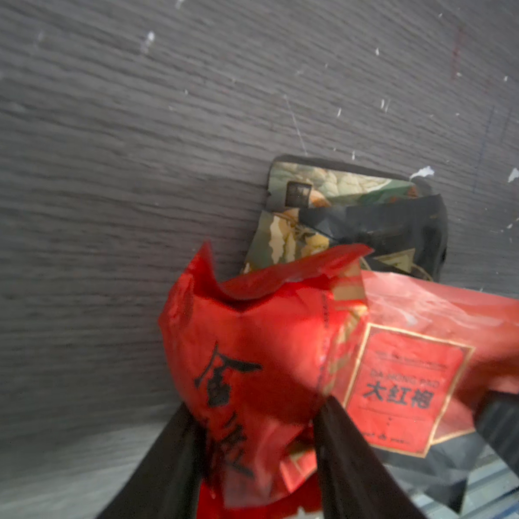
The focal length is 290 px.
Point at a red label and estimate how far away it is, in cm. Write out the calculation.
Pixel: (409, 372)
Endpoints: (387, 449), (421, 335)
Size in pixels = √((421 − 387)² + (449 − 335)²) = 119 px
Real size ≈ 4.2 cm
Distance from the camera = focal length × real size / size in pixels = 290 × 4.2 / 119 = 10.2 cm
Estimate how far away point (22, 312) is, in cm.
7.9
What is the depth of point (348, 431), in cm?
7.4
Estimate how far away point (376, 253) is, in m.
0.109
